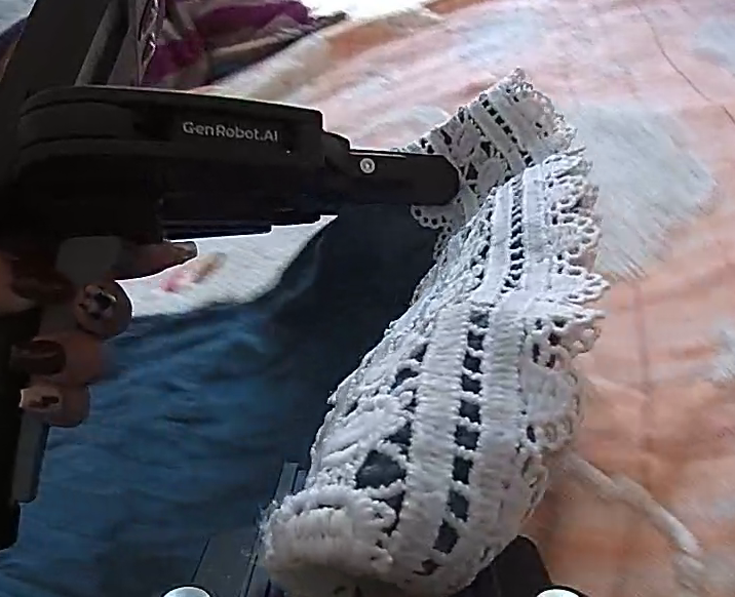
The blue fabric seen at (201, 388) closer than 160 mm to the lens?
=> No
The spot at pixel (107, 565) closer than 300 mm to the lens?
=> Yes
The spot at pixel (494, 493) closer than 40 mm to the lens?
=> No
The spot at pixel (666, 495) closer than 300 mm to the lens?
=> Yes
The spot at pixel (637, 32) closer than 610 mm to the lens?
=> Yes
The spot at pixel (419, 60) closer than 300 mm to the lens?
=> No
